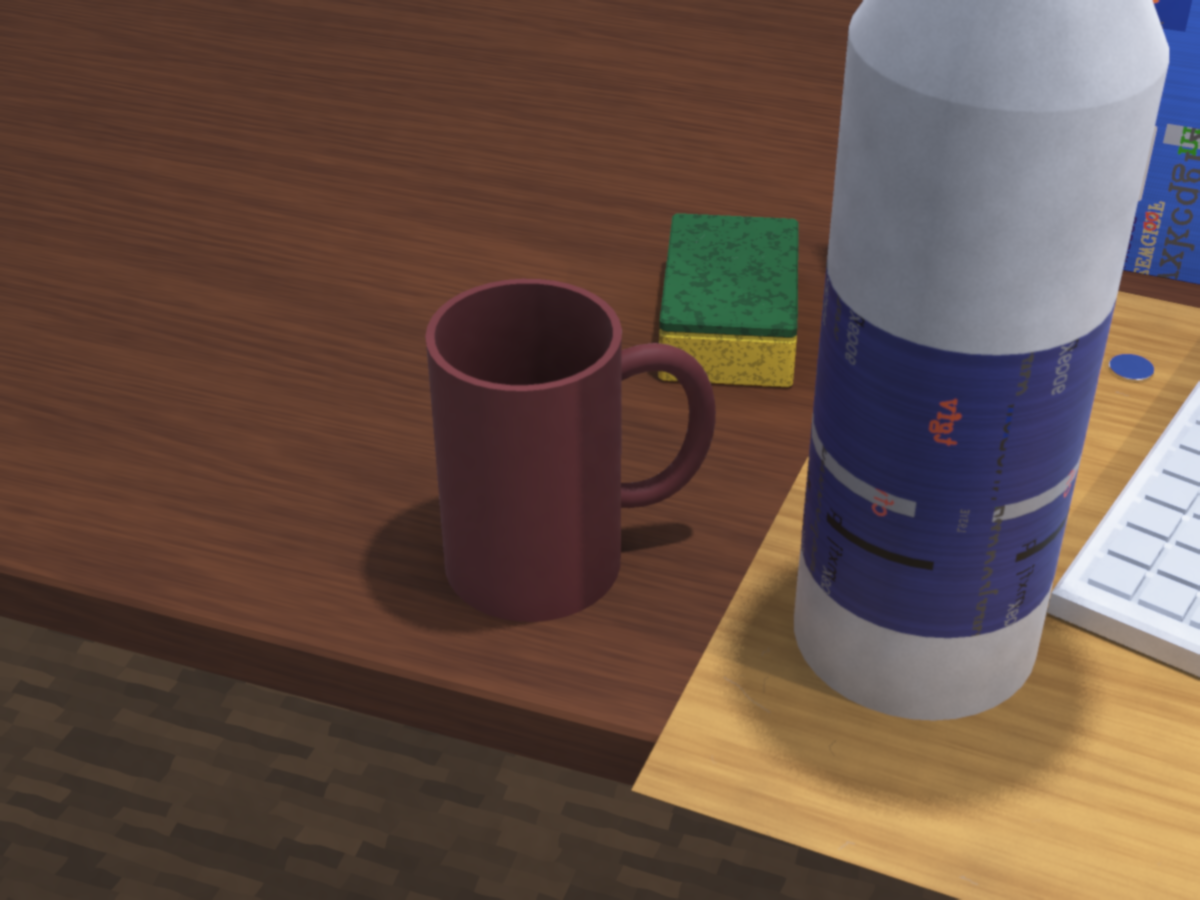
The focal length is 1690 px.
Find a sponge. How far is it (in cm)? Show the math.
Pixel: (733, 297)
Edges: (662, 297), (797, 303)
Apparent span = sqrt((797 - 662)^2 + (303 - 297)^2) = 135 px
True span: about 5.9 cm
Distance from the camera = focal length * true span / apparent span = 1690 * 5.9 / 135 = 73.9 cm
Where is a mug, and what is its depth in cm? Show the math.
Pixel: (542, 443)
Edges: (562, 282), (590, 605)
Apparent span = sqrt((590 - 562)^2 + (605 - 282)^2) = 324 px
True span: about 12.0 cm
Distance from the camera = focal length * true span / apparent span = 1690 * 12.0 / 324 = 62.6 cm
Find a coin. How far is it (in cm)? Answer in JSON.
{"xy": [1131, 368], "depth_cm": 74.2}
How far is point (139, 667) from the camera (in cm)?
184.1
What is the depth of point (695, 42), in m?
1.003
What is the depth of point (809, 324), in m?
0.774
